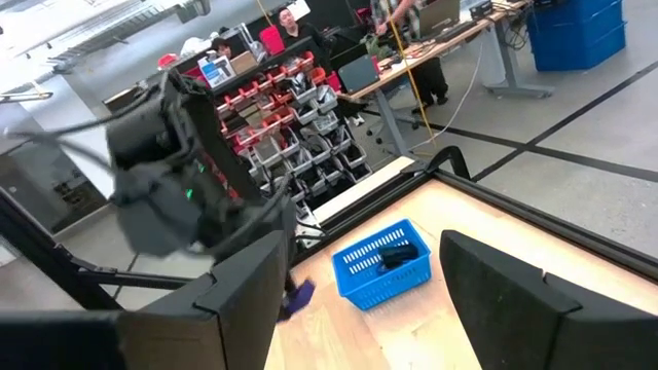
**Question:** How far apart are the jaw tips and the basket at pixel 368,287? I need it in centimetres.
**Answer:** 42.0

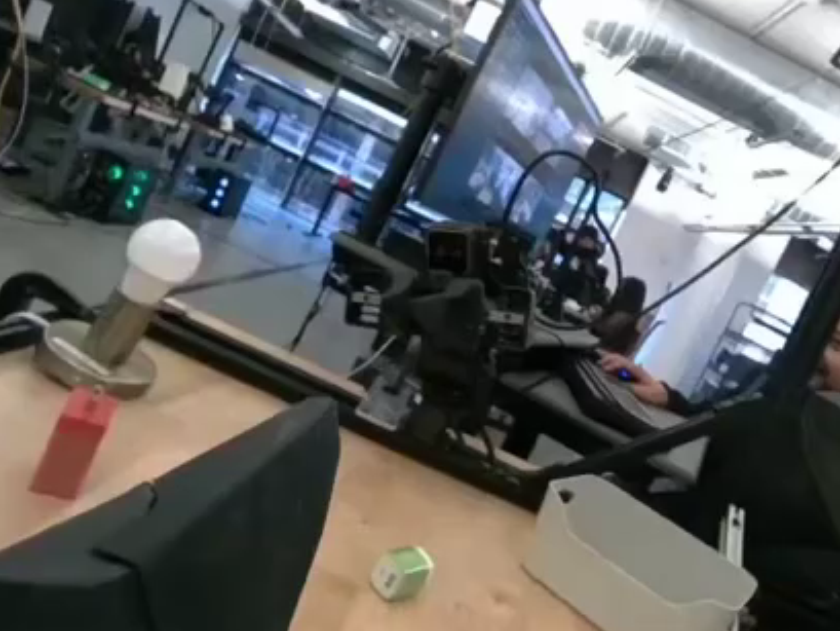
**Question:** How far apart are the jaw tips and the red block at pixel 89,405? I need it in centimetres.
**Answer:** 41.6

